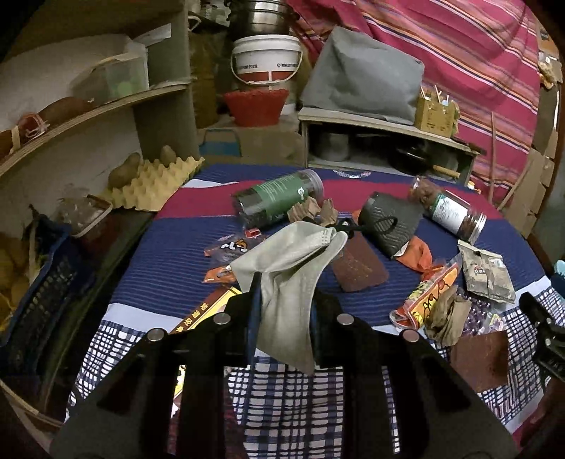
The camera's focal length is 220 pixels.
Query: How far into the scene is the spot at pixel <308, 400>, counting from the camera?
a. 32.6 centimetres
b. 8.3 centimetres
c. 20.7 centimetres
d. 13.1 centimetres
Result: d. 13.1 centimetres
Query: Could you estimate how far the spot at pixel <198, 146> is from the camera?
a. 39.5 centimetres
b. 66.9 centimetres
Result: b. 66.9 centimetres
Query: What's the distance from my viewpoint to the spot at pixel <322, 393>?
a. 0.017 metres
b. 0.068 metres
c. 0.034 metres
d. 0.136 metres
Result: d. 0.136 metres
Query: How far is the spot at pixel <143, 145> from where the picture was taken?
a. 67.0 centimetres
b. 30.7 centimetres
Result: a. 67.0 centimetres
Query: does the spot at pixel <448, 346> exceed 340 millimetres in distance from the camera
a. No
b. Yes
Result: a. No
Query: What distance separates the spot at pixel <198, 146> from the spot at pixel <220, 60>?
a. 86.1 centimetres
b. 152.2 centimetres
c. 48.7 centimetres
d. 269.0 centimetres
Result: c. 48.7 centimetres
